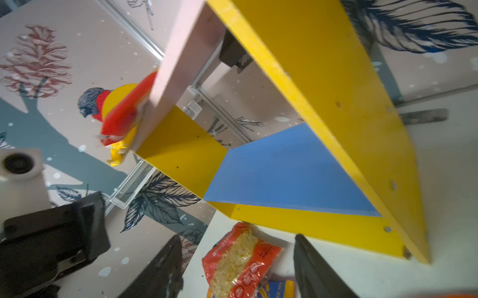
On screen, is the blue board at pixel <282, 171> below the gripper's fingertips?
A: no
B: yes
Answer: A: no
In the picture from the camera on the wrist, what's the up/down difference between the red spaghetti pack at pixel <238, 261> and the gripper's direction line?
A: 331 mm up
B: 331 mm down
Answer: B: 331 mm down
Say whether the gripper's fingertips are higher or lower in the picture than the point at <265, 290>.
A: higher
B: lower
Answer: A: higher
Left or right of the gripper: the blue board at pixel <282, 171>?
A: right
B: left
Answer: A: right
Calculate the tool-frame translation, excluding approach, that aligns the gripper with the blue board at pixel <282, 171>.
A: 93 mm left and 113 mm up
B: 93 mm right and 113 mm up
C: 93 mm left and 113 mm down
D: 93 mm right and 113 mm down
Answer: D: 93 mm right and 113 mm down
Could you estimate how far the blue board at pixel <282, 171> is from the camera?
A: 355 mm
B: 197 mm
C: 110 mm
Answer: A: 355 mm
